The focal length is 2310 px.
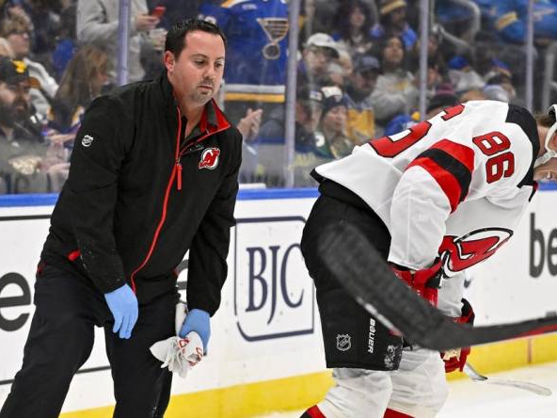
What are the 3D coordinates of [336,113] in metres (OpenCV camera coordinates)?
(0.27, -0.44, 10.61)

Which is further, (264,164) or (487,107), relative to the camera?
(264,164)

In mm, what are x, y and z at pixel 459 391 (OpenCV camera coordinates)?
(822, 827, 10489)

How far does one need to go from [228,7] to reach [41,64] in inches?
60.9

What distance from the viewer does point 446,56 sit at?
1170 centimetres

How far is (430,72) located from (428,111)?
0.70 ft

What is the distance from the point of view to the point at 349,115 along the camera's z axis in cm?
1077

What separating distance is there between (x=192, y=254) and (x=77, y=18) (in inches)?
93.8

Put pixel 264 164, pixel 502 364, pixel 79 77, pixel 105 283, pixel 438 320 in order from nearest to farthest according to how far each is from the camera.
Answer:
pixel 438 320 < pixel 105 283 < pixel 79 77 < pixel 264 164 < pixel 502 364

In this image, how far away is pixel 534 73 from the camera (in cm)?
1261

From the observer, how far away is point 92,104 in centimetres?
545

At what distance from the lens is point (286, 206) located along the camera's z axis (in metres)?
9.56

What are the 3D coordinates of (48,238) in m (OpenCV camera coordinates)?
(-0.56, 0.07, 5.65)

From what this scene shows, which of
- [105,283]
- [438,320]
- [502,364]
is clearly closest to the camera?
[438,320]

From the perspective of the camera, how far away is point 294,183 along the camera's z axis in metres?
10.0

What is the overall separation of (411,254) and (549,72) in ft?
24.5

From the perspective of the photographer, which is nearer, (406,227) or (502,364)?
(406,227)

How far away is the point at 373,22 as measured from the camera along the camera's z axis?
10971mm

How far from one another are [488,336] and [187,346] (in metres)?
1.91

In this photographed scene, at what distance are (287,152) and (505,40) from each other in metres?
2.65

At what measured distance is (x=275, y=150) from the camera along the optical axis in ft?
32.7

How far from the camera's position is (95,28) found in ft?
27.6

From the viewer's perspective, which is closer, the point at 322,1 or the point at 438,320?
the point at 438,320
